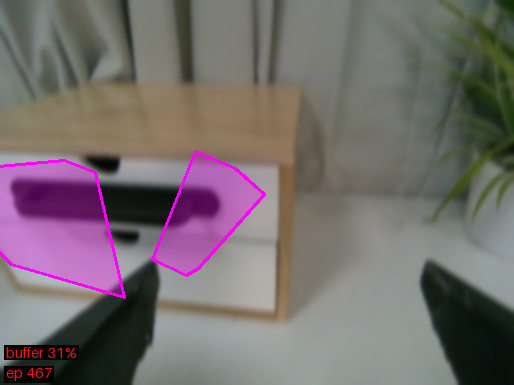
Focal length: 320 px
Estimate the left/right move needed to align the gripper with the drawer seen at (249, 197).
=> Left: 1.5 cm
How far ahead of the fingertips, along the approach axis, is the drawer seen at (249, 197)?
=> 16.4 cm
